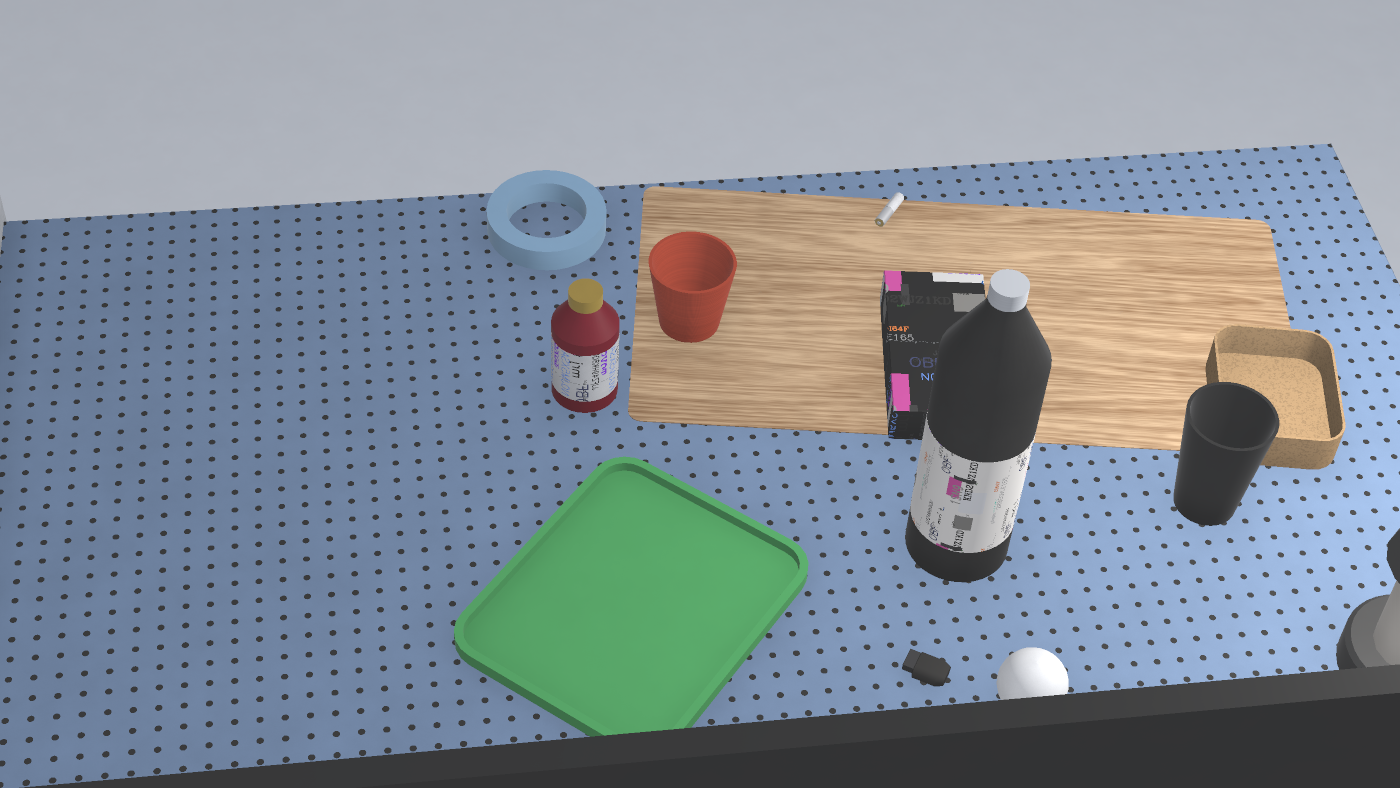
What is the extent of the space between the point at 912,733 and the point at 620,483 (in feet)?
2.220

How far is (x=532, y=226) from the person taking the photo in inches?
85.03

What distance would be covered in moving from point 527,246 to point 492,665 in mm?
470

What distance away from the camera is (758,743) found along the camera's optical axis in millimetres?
1298

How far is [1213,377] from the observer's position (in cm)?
203.4

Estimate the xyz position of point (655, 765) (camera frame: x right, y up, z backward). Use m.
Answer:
(-0.025, -0.213, -1.291)

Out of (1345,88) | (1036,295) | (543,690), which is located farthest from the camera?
(1345,88)

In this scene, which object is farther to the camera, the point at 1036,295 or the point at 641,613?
the point at 1036,295

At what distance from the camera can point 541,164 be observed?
11.261 feet

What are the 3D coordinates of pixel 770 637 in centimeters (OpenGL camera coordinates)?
(5.8, -20.0, -184.6)

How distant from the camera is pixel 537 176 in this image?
2.172 m

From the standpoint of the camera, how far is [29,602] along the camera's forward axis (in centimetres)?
183.5

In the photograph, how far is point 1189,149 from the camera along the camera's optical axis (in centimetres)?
352.5

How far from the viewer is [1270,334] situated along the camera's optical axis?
2062 mm

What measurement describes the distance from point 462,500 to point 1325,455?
2.482ft

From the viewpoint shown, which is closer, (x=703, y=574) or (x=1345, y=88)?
(x=703, y=574)

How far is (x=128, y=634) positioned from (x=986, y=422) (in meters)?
0.708
